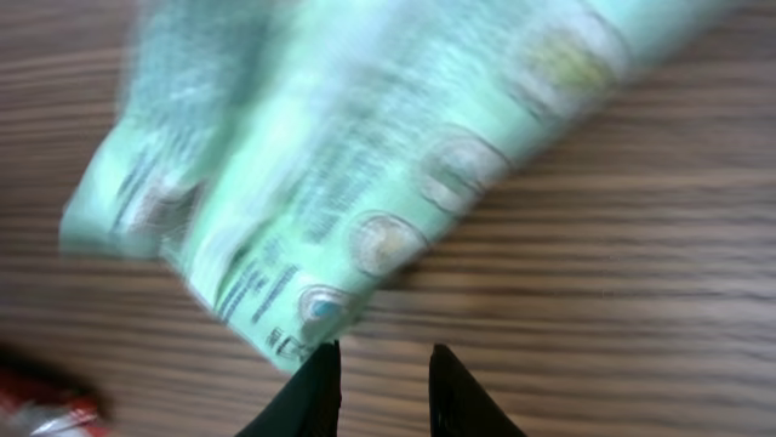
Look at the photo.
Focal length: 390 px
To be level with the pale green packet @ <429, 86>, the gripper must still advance 1.0 cm.
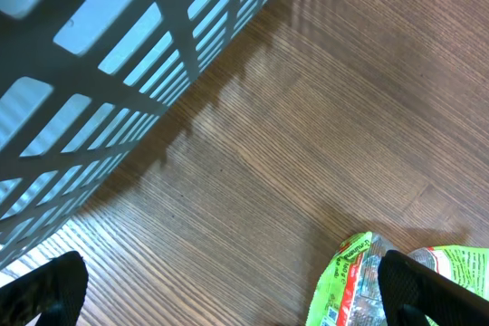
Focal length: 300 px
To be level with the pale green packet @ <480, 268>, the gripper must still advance 12.6 cm.
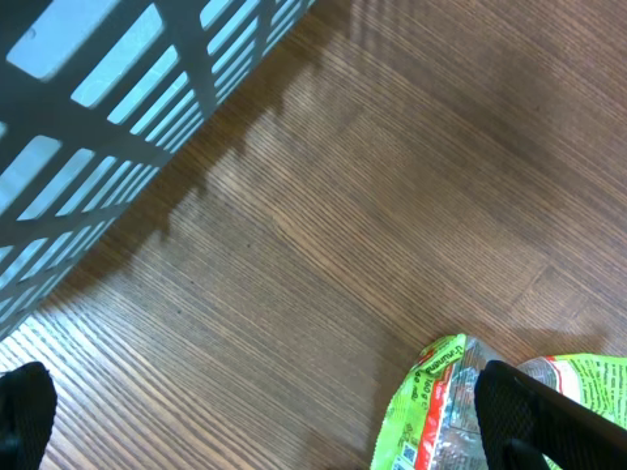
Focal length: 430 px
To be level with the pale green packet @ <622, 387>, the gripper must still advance 12.6 cm.
